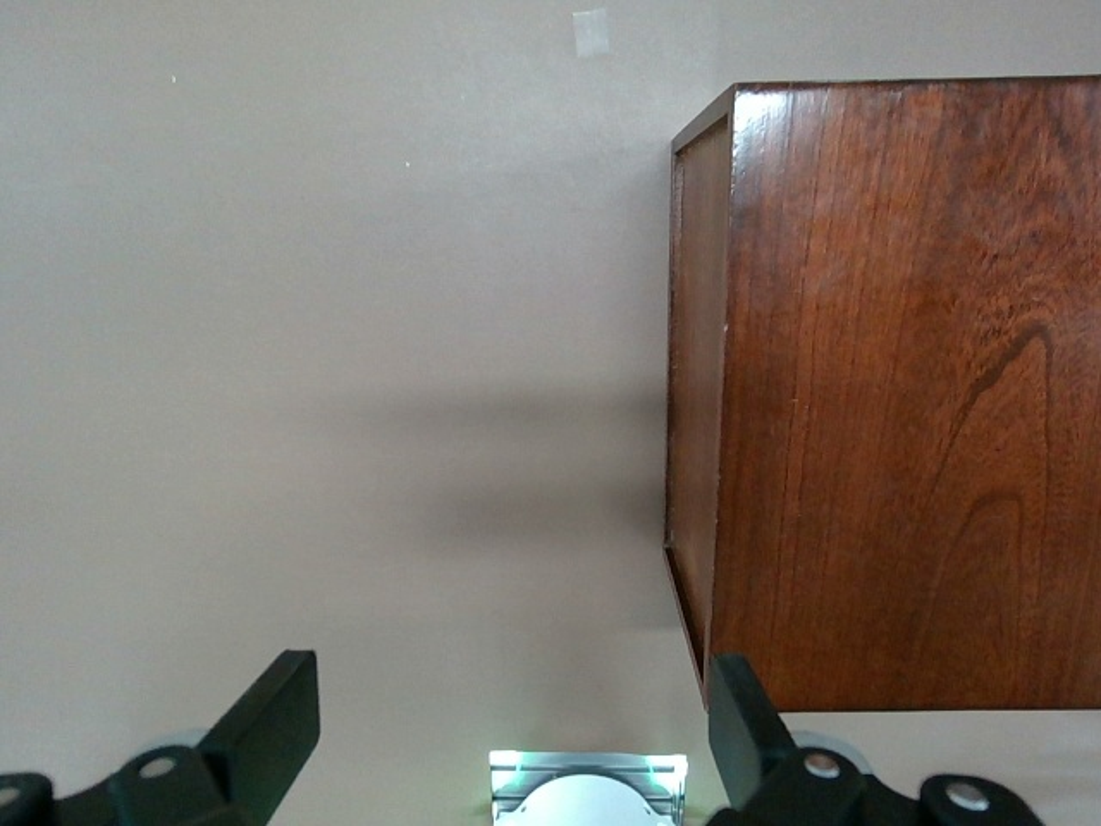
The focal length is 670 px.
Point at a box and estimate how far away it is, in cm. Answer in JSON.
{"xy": [895, 396], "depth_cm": 34.2}
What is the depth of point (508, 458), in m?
0.58
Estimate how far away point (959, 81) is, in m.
0.30
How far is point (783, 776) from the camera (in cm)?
10.3
